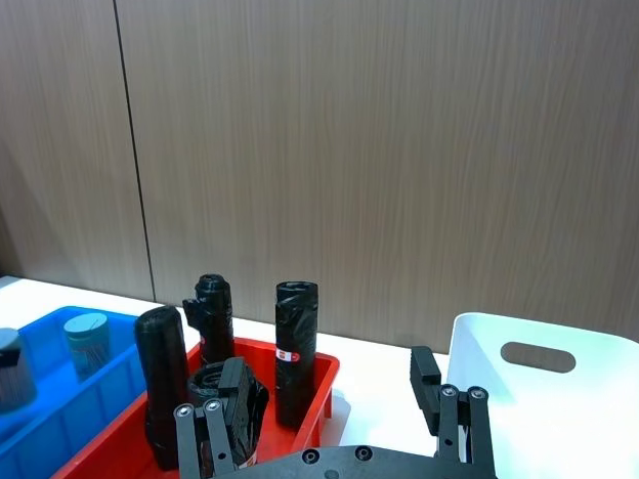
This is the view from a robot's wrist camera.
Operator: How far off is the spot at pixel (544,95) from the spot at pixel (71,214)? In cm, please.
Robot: Roughly 77.9 cm
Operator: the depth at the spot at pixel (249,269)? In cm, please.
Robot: Roughly 66.5 cm
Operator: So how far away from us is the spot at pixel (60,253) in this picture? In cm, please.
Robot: Roughly 78.1 cm
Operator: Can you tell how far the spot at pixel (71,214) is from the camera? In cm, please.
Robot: Roughly 74.2 cm
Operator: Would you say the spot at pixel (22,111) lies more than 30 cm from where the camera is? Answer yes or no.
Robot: Yes
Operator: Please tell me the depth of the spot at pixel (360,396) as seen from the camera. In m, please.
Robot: Roughly 0.516 m
